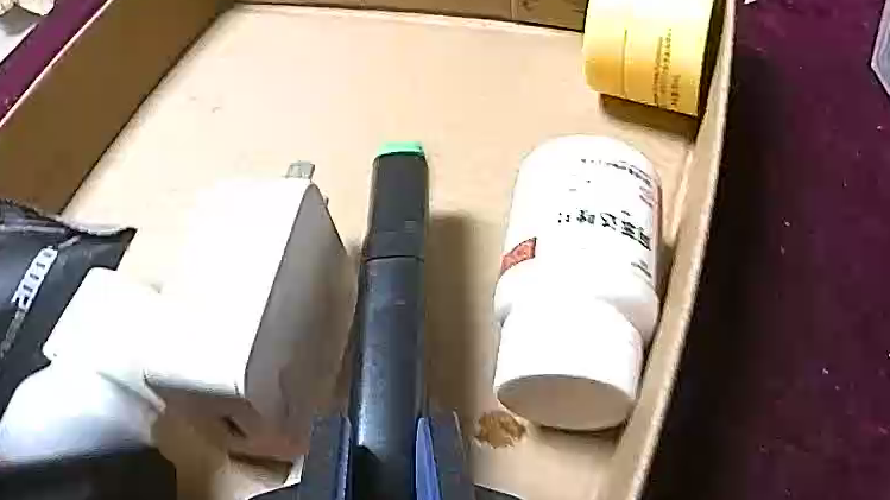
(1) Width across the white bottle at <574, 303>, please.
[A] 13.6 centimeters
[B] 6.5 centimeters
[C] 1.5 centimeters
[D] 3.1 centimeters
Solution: [D]
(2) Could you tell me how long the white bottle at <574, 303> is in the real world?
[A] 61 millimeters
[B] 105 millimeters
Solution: [A]
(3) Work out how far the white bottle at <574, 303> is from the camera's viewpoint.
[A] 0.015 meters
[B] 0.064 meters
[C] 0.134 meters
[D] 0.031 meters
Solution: [C]
